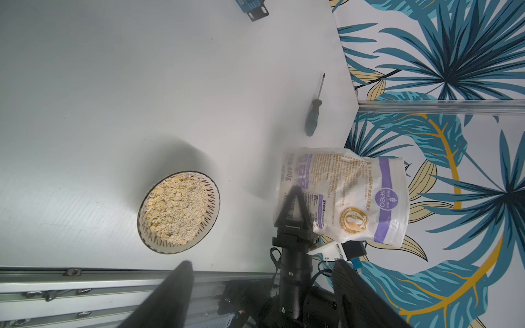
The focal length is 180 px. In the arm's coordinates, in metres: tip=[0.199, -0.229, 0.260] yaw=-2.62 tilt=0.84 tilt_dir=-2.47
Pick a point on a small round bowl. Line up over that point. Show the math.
Small round bowl: at (152, 240)
Where the gripper would land: (128, 158)
Offset right in the picture ≈ -0.007 m, ignoring height (the point only appears right of the landing spot because of the viewpoint)
Offset up in the picture ≈ -0.095 m
Picture right, in the arm's axes = (cos(yaw), sin(yaw)) = (cos(-2.62), sin(-2.62)) = (-0.867, -0.498)
Picture up, in the arm's axes = (-sin(yaw), cos(yaw)) = (0.498, -0.867)
Move = offset right × picture right + offset up × picture up = -0.007 × (-0.867, -0.498) + (-0.095) × (0.498, -0.867) = (-0.041, 0.086) m
Goal = tip + move = (0.199, -0.229) + (-0.041, 0.086) = (0.158, -0.143) m
Distance to move = √((-0.041)² + 0.086²) = 0.095 m
Lined up before the move (within 0.02 m)? 0.095 ≥ 0.02, so no
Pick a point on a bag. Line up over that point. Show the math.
Bag: at (354, 188)
Where the gripper would land: (128, 158)
Offset right in the picture ≈ 0.236 m
Offset up in the picture ≈ -0.056 m
Picture right, in the arm's axes = (cos(yaw), sin(yaw)) = (cos(-2.62), sin(-2.62)) = (-0.867, -0.498)
Picture up, in the arm's axes = (-sin(yaw), cos(yaw)) = (0.498, -0.867)
Move = offset right × picture right + offset up × picture up = 0.236 × (-0.867, -0.498) + (-0.056) × (0.498, -0.867) = (-0.232, -0.069) m
Goal = tip + move = (0.199, -0.229) + (-0.232, -0.069) = (-0.033, -0.298) m
Distance to move = √((-0.232)² + (-0.069)²) = 0.242 m
Lined up before the move (within 0.02 m)? 0.242 ≥ 0.02, so no
